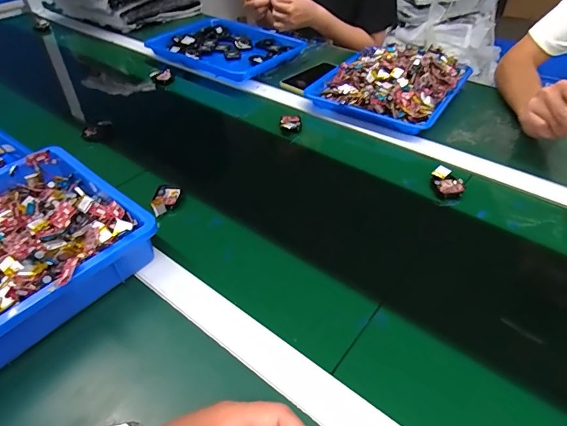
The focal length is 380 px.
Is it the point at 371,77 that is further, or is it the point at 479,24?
the point at 479,24

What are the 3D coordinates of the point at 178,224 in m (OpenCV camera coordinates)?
(-0.144, 0.016, 0.523)

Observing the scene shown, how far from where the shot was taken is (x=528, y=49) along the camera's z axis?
2.428ft

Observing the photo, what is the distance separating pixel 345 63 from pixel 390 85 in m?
0.120

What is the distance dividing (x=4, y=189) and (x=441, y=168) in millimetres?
596

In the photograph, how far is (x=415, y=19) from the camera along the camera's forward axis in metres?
1.275

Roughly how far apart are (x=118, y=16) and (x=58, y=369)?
91.9 centimetres

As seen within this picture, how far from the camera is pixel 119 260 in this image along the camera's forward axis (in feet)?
1.320

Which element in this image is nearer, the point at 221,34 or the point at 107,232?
the point at 107,232

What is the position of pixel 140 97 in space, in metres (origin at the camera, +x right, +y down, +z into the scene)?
(-0.440, -0.356, 1.171)

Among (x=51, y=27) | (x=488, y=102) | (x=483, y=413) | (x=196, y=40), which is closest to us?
(x=483, y=413)

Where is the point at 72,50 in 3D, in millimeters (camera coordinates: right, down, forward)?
(-617, -474, 1116)

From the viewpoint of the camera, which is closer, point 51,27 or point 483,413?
point 483,413

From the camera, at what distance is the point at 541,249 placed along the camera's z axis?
861 mm

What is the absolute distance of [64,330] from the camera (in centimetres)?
39.5

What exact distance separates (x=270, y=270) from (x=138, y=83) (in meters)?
0.883

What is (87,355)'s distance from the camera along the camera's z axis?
37.7 cm

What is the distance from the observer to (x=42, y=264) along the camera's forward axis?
381mm

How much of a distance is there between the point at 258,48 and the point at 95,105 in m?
0.648

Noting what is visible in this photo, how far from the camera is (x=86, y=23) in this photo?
1.038 m

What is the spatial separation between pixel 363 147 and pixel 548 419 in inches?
18.29

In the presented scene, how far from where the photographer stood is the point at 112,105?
1195 mm

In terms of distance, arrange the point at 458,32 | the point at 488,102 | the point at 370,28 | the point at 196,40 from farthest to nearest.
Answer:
1. the point at 458,32
2. the point at 370,28
3. the point at 196,40
4. the point at 488,102
